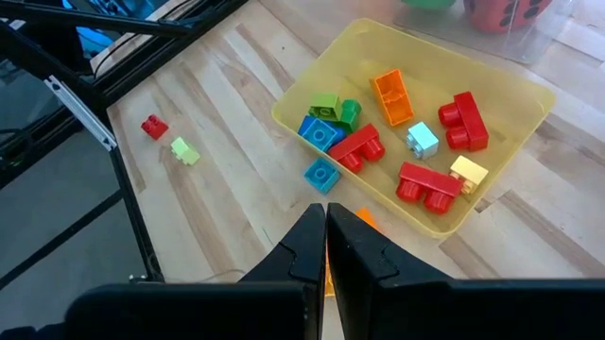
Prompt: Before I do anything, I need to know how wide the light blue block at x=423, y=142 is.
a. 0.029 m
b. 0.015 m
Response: a

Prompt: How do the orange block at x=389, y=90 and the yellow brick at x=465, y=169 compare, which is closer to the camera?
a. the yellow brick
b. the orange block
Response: a

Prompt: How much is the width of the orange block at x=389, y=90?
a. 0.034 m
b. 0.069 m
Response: a

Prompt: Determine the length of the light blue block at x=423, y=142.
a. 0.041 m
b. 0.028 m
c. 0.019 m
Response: a

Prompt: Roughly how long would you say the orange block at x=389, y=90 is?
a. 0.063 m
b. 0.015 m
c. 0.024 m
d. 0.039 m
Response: a

